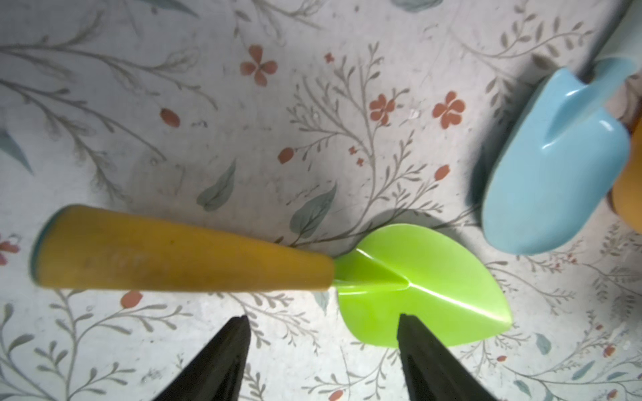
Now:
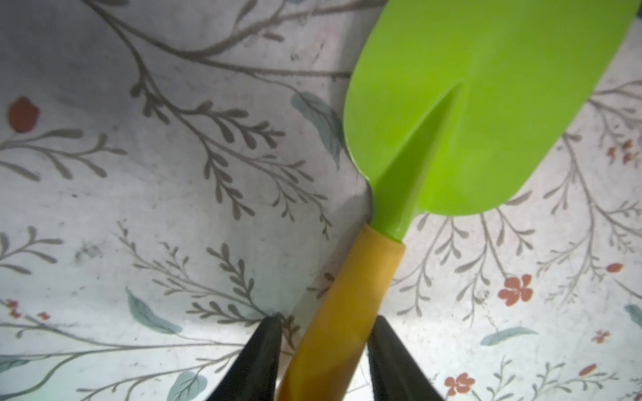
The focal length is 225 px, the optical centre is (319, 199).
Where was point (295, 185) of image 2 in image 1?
[298, 326]
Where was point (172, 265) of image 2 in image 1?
hidden
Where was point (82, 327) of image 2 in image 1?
out of view
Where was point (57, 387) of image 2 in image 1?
out of view
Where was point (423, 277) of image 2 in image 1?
[379, 374]
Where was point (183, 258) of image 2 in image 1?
hidden
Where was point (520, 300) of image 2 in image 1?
hidden
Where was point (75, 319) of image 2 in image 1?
out of view
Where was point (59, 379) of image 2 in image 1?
out of view
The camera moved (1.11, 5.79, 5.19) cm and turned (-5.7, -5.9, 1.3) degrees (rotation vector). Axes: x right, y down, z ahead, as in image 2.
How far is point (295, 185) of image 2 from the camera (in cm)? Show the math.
Same point in image 1: (298, 326)
Lens distortion: small, but non-square pixels can throw off triangulation
Estimated depth ≈ 7.9 cm
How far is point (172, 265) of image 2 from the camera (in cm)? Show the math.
Same point in image 1: hidden, so can't triangulate
Estimated depth ≈ 8.6 cm
